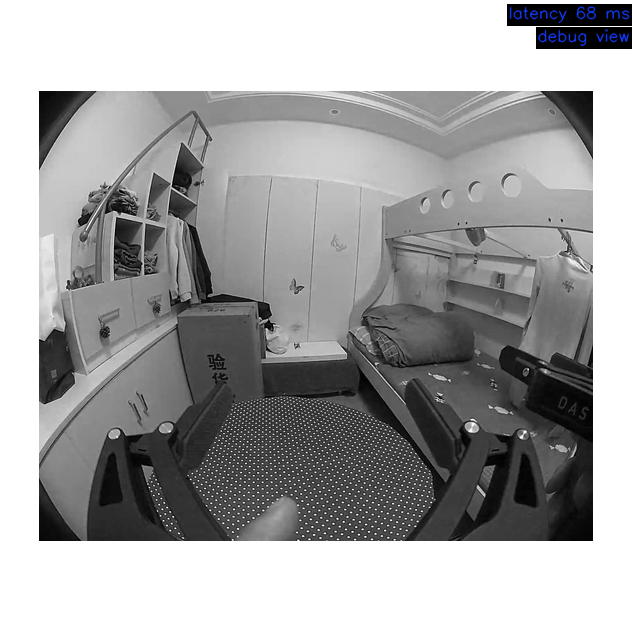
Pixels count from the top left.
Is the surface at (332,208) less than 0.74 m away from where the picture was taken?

no

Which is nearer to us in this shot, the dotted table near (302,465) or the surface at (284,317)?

the dotted table near (302,465)

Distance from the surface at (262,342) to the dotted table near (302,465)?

1.26 m

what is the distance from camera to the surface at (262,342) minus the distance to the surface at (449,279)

-0.45 m

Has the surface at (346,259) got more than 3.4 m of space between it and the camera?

no

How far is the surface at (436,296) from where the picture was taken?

2.06 m

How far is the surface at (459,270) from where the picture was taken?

1.89 m

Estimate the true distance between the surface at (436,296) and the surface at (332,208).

1.43 m

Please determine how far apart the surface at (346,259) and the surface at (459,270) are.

1.28 m

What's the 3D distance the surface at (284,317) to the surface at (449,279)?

1.81 m

